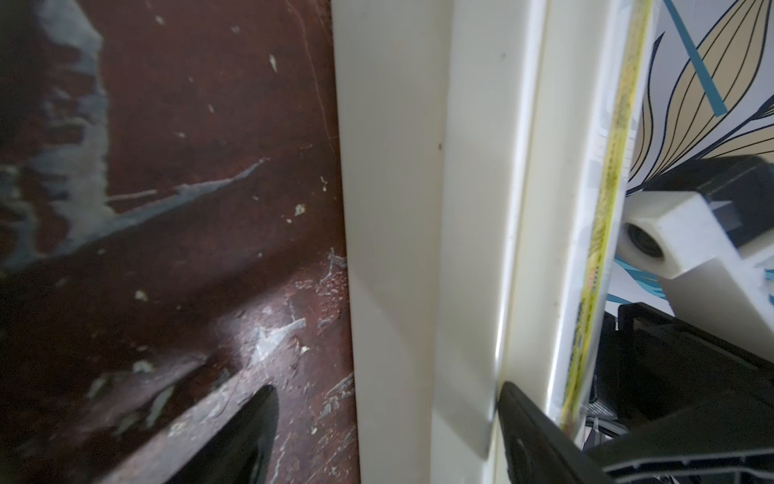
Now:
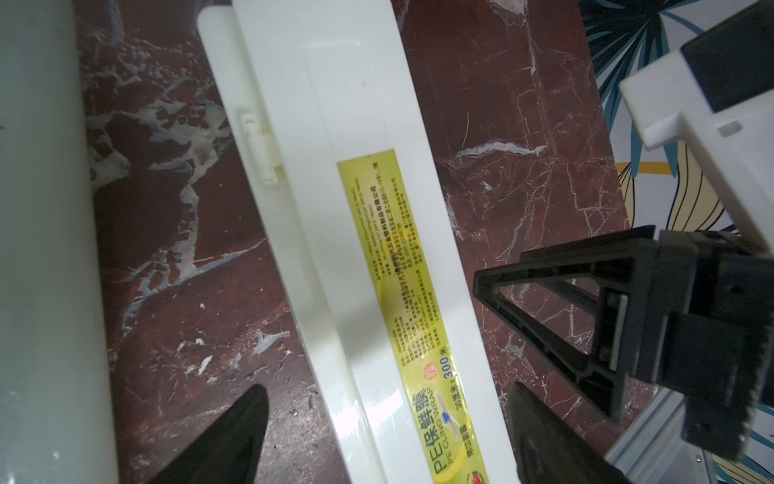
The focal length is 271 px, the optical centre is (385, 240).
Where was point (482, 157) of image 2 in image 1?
hidden
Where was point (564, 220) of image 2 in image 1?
hidden
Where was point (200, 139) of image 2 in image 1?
out of view
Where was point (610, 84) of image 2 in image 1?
hidden
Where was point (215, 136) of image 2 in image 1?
out of view
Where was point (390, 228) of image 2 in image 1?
moved
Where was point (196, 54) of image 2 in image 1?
out of view
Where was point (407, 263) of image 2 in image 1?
moved
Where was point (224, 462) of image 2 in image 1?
on the gripper
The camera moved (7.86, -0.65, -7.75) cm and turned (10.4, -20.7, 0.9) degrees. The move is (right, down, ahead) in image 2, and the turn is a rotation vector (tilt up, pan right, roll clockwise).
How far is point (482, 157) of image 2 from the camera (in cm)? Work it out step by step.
In image 1: hidden, so can't triangulate
Estimated depth ≈ 27.3 cm
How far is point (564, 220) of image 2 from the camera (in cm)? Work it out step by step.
In image 1: hidden, so can't triangulate
Estimated depth ≈ 32.0 cm
